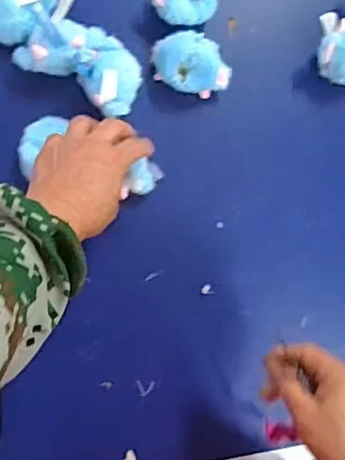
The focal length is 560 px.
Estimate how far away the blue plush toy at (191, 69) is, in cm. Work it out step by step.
Opposite edges: (152, 69), (231, 69)
True size ≈ 7.4 cm
Apparent size = 231 − 152 = 79 px
Depth = focal length × true size ÷ apparent size = 560 × 7.4 ÷ 79 = 52.5 cm
